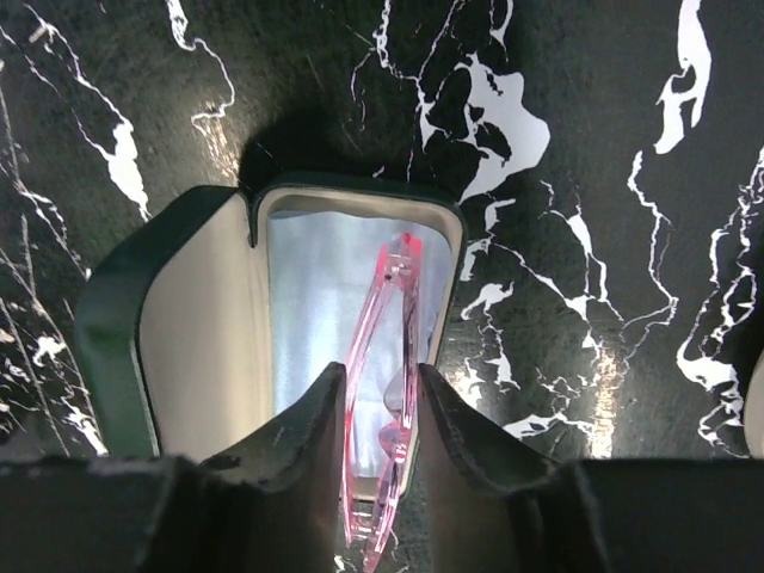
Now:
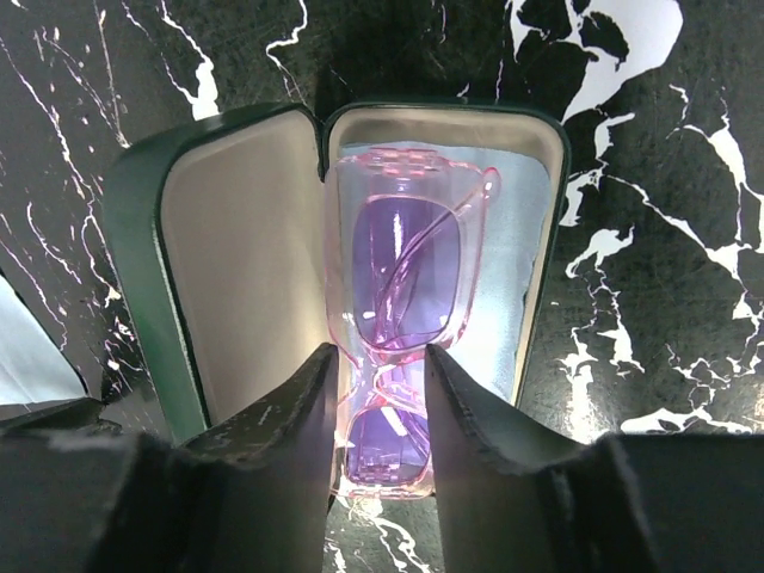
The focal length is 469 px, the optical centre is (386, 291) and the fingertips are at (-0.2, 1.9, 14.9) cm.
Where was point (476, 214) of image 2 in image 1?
[396, 286]
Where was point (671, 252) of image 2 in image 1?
[540, 301]
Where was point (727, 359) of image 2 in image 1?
[578, 377]
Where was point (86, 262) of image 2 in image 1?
out of view
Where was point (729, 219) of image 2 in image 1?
[581, 277]
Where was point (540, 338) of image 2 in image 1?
[440, 367]
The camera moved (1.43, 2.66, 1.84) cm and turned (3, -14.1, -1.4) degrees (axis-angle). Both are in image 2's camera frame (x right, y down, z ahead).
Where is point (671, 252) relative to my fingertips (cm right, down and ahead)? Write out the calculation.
Match in image 1: (540, 301)
Lens distortion: small
Corrected for the turn = (540, 301) rotated by (-3, 14.1, 1.4) degrees = (682, 334)
Shift in y = 334 - 252 = 82 px
Pixels from centre = 334 - 291 = 43 px
Depth = (focal length · move down - pixels from centre · move ahead) / shift = (469 · 2.66 - 43 · 1.84) / 82 = (1247.54 - 79.12) / 82 = 1168.42 / 82 = 14.2 cm
Right of the camera = (x - centre x) · depth / focal length = (671 - 386) · 14.2 / 469 = 8.6 cm
Down from the camera = (y - centre y) · depth / focal length = (252 - 291) · 14.2 / 469 = -1.2 cm
Offset = (right, down, depth) - fingertips = (8.6, -1.2, 14.2) - (-0.2, 1.9, 14.9) = (8.8, -3.1, -0.7) cm
Between the fingers? no
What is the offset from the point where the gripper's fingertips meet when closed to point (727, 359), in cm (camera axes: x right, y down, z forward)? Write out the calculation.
Match in image 1: (578, 377)
Lens distortion: small
Corrected for the turn = (578, 377) rotated by (-3, 14.1, 1.4) degrees = (732, 425)
Shift in y = 425 - 359 = 66 px
Pixels from centre = 425 - 291 = 134 px
Depth = (focal length · move down - pixels from centre · move ahead) / shift = (469 · 2.66 - 134 · 1.84) / 66 = (1247.54 - 246.56) / 66 = 1000.98 / 66 = 15.2 cm
Right of the camera = (x - centre x) · depth / focal length = (727 - 386) · 15.2 / 469 = 11.1 cm
Down from the camera = (y - centre y) · depth / focal length = (359 - 291) · 15.2 / 469 = 2.2 cm
Offset = (right, down, depth) - fingertips = (11.1, 2.2, 15.2) - (-0.2, 1.9, 14.9) = (11.3, 0.3, 0.3) cm
Between the fingers? no
